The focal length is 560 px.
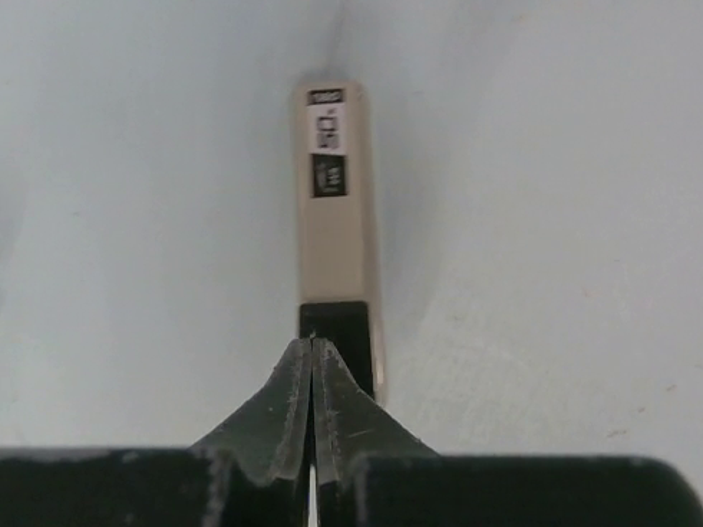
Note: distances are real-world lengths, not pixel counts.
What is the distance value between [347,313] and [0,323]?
0.178 meters

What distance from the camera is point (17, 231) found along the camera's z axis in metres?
0.251

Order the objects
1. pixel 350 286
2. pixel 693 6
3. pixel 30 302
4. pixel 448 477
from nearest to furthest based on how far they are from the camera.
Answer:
pixel 448 477 → pixel 350 286 → pixel 693 6 → pixel 30 302

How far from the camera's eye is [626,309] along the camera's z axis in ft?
0.808

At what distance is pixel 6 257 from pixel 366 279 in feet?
0.576

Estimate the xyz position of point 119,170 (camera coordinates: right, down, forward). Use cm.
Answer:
(-10.5, -4.3, 24.7)

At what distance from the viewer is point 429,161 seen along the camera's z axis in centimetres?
24.2

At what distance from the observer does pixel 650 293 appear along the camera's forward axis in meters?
0.245

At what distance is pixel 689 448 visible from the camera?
0.827 feet

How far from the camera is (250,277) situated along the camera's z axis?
0.251 meters

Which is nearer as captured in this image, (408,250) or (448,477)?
(448,477)

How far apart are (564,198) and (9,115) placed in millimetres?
249

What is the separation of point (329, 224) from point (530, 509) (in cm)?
17.6

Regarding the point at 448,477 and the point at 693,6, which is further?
the point at 693,6

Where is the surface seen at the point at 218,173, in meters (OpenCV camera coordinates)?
(-0.060, -0.040, 0.246)

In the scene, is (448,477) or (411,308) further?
(411,308)

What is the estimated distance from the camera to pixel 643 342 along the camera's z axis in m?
0.248

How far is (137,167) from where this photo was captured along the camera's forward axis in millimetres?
247

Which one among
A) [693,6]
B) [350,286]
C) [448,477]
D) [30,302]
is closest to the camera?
[448,477]

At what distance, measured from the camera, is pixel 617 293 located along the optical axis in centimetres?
24.6

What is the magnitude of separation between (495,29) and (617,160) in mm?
74

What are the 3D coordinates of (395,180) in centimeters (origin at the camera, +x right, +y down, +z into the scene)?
(1.8, -3.6, 24.4)
